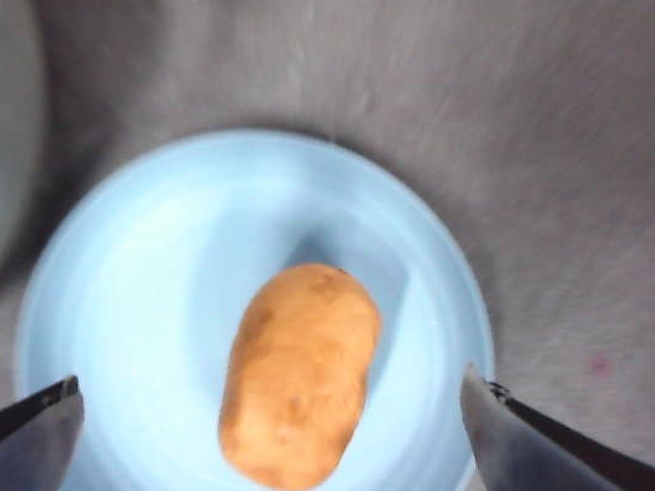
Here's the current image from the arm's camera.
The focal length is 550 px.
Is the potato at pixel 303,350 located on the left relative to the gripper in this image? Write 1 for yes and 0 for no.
0
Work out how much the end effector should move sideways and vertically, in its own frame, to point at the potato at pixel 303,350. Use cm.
1.0 cm right and 2.3 cm down
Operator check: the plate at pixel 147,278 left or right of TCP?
left
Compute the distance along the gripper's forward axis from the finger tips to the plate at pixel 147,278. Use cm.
12.1 cm
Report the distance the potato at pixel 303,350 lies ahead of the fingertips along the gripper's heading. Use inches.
2.5 in
